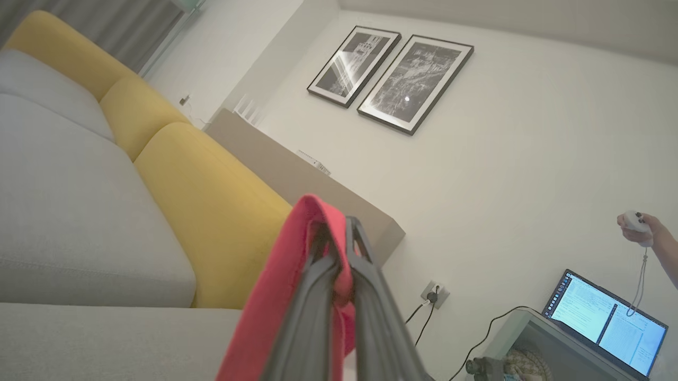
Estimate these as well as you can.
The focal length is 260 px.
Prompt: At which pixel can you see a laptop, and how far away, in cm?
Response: [608, 323], 81 cm

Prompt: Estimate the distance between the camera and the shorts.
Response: shorts not visible

